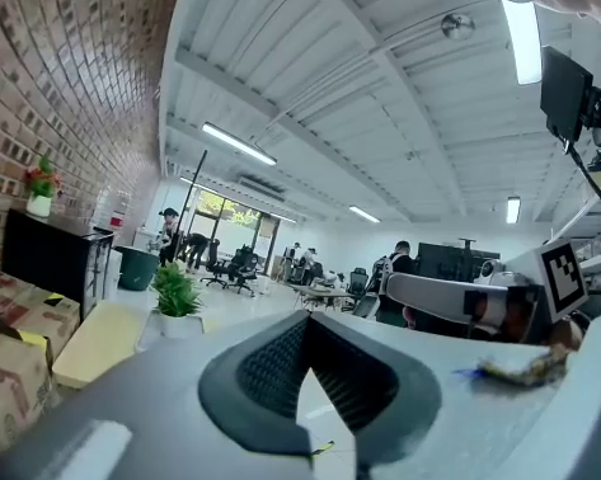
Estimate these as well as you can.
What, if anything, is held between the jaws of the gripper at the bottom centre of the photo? Nothing is visibly held between the gripper's jaws.
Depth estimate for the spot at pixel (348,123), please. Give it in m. 2.10
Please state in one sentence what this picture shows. The picture shows a wide-angle view of a bright indoor workspace with a white ceiling, a brick-patterned wall, potted plants, office chairs and several people in the background, with a dark gripper in the foreground.
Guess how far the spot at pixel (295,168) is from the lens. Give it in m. 3.81
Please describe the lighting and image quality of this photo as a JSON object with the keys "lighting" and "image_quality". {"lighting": "bright, with ceiling strip lights and daylight through windows", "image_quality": "wide-angle distortion with slightly soft detail"}
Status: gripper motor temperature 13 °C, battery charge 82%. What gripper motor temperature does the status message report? The reported gripper motor temperature is 13 °C.
